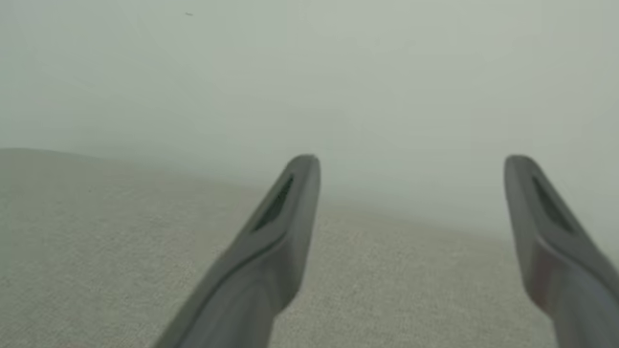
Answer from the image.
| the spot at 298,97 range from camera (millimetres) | 680 |
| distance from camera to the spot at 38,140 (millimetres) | 1010 |
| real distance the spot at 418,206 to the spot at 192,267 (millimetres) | 344 |
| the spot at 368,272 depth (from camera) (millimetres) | 403 |
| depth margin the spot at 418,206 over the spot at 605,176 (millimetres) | 141 |
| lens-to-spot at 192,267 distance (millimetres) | 432 |
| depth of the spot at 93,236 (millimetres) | 491 |
